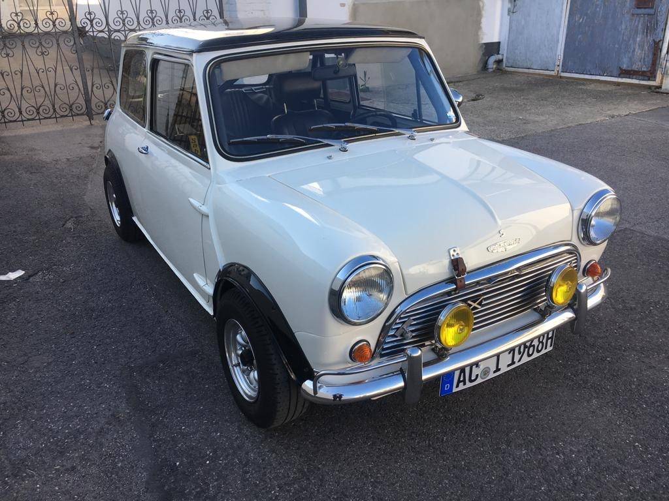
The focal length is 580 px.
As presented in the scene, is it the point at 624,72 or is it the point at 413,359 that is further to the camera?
the point at 624,72

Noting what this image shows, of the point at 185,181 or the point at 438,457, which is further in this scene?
the point at 185,181

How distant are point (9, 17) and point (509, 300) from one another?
24358 millimetres

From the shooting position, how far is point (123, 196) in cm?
447

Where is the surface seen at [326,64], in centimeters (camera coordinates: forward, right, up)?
(331, -4, 107)

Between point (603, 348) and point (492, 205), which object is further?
point (603, 348)

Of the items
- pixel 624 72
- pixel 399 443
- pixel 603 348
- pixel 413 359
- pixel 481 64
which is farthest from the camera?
pixel 481 64

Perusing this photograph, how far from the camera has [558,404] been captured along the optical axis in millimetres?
2875

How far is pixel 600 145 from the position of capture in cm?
716

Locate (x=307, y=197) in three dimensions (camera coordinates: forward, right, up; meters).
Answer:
(2.59, -0.12, 0.24)

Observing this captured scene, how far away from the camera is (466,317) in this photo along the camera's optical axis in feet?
7.66

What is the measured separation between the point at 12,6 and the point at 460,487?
2552 cm

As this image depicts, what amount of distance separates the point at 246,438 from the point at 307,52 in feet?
6.76

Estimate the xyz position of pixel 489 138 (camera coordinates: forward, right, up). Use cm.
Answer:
(783, 210, 152)

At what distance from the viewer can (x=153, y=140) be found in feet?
12.2

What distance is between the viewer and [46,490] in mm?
2465

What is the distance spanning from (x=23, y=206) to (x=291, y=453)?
460 cm

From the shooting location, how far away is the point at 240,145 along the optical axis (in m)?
2.95

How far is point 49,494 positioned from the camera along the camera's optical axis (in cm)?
245

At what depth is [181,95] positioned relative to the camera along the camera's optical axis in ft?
10.7

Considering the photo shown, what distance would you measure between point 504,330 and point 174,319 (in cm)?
218

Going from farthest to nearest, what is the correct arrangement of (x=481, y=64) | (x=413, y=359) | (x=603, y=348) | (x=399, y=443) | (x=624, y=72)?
(x=481, y=64), (x=624, y=72), (x=603, y=348), (x=399, y=443), (x=413, y=359)

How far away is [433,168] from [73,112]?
8.80 metres
